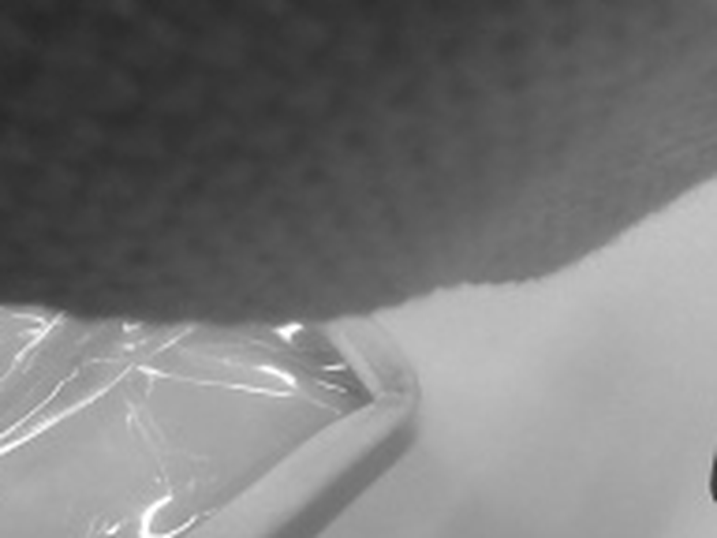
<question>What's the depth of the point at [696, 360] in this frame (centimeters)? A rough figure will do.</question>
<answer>21</answer>
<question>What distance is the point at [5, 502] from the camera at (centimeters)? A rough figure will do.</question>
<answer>13</answer>
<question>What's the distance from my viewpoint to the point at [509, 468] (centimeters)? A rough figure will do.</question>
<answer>17</answer>
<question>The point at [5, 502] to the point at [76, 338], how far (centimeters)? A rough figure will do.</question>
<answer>4</answer>
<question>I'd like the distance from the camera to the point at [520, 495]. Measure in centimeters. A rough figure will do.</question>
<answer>17</answer>
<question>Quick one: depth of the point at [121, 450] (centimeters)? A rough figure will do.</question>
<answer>15</answer>
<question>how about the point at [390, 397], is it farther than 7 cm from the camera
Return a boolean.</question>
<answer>true</answer>
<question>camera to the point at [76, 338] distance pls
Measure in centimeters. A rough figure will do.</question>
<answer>16</answer>
